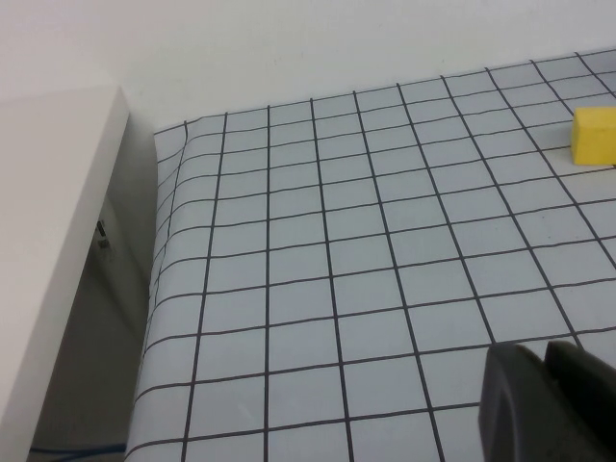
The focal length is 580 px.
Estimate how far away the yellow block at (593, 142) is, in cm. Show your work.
Real size ~ 5.4 cm
Opposite edges: (593, 107), (593, 165)
Size in pixels = 165 - 107 = 58 px
Distance from the camera = focal length * real size / size in pixels = 580 * 5.4 / 58 = 54.0 cm
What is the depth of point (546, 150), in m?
0.585
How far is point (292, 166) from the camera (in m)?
0.634
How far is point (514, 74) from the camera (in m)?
0.725
